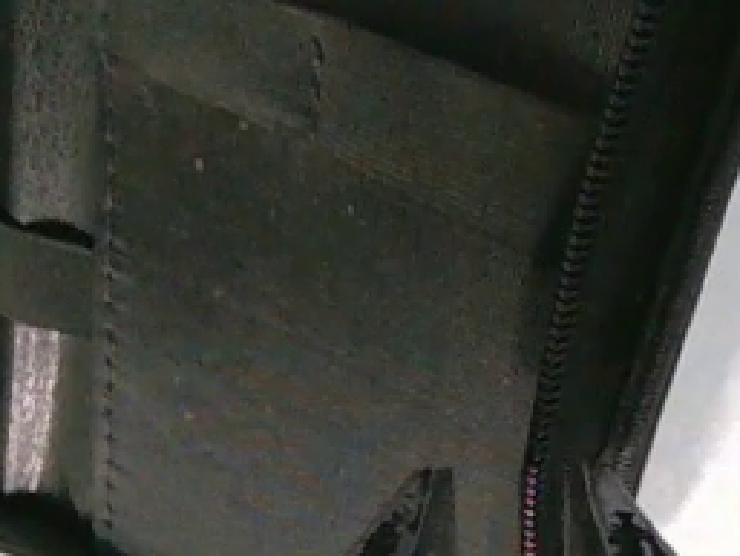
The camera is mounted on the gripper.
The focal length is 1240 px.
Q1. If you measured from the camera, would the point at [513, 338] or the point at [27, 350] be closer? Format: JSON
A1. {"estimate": "point at [513, 338]"}

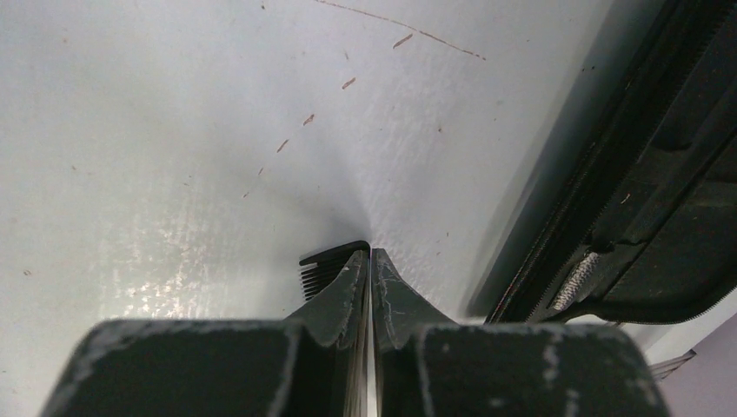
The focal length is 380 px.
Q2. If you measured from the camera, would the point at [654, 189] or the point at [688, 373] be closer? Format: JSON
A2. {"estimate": "point at [654, 189]"}

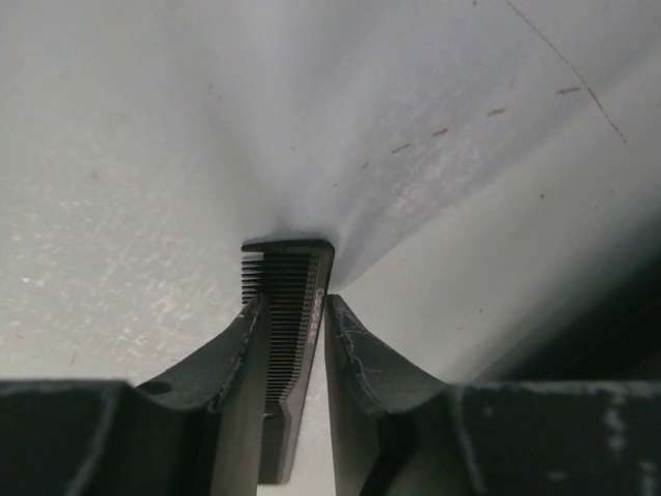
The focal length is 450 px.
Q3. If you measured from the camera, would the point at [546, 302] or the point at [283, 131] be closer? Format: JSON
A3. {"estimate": "point at [283, 131]"}

